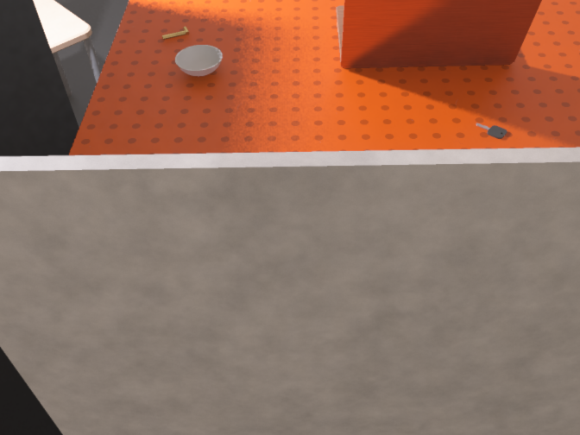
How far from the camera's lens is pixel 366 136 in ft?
3.29

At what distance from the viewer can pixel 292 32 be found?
1.23 meters

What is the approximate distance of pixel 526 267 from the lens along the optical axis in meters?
0.67

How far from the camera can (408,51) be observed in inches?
43.10

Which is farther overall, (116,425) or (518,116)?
(518,116)

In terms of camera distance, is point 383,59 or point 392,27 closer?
point 392,27

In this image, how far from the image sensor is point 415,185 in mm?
578

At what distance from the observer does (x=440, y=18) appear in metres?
1.02

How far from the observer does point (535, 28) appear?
1210 mm

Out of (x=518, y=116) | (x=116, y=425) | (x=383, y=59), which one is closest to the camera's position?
(x=116, y=425)

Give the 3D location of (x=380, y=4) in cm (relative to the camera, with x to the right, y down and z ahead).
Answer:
(14.5, -34.2, 99.3)

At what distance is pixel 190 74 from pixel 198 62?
5.2cm

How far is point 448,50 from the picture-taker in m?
1.09

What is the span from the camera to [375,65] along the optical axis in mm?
1130

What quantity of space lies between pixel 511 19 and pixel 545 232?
0.54m

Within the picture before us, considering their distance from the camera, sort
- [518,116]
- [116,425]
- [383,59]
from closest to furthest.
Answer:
[116,425], [518,116], [383,59]

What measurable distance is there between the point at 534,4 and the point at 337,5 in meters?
0.44

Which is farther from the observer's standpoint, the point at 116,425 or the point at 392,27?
the point at 392,27

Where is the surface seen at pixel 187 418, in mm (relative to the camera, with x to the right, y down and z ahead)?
(-155, 304, 940)

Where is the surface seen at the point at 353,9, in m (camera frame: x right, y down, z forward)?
(0.103, -0.337, 1.004)

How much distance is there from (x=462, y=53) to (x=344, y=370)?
0.61 meters

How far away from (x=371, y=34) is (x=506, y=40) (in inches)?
9.29

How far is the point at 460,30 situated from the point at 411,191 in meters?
0.58
